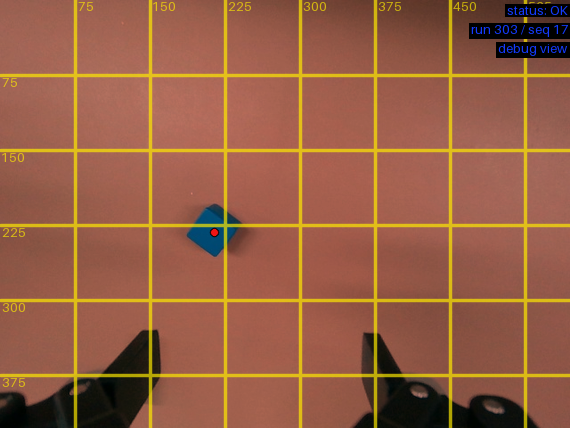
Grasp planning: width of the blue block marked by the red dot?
5.2 centimetres
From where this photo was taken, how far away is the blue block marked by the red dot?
45.9 centimetres
